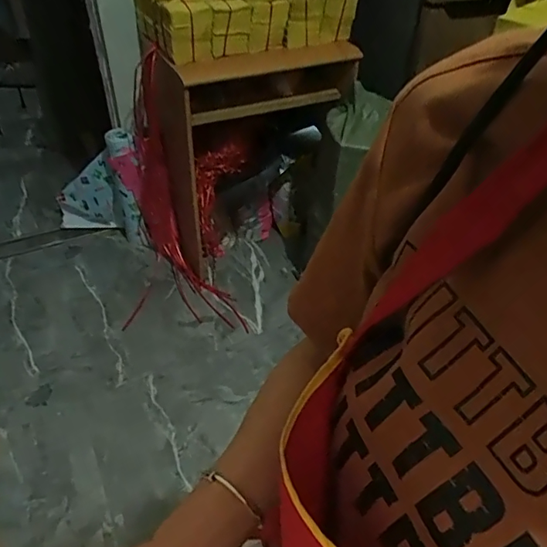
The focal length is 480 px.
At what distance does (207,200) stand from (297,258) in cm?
52.0

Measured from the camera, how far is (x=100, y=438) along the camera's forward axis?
147.3 cm

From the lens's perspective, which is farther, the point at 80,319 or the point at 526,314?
the point at 80,319

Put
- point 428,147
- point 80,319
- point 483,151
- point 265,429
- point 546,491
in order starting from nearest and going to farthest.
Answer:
1. point 546,491
2. point 483,151
3. point 428,147
4. point 265,429
5. point 80,319

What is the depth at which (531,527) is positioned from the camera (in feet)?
0.55

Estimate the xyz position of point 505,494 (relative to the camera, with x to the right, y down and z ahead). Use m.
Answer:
(0.084, 0.080, 0.174)

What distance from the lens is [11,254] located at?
80.19 inches

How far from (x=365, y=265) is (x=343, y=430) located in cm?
9.1

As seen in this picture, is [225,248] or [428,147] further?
[225,248]

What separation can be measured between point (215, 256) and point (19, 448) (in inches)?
39.07

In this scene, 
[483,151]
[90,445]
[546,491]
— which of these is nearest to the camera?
[546,491]

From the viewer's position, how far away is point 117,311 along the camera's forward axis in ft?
6.01

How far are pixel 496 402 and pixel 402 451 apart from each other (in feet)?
0.14

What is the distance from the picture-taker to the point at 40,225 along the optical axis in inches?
85.11

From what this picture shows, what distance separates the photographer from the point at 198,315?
185.7 cm

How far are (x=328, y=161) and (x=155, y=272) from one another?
82.5cm

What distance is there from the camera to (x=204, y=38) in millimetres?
1461

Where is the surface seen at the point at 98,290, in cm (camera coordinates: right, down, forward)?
(-68.5, 6.5, 188.8)

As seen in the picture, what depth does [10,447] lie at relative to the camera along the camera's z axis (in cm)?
144.2

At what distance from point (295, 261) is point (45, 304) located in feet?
3.38

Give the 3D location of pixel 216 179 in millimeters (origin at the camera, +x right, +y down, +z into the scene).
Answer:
(-212, -350, 1799)

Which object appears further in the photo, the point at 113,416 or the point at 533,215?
the point at 113,416

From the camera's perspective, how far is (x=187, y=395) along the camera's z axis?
5.170 feet
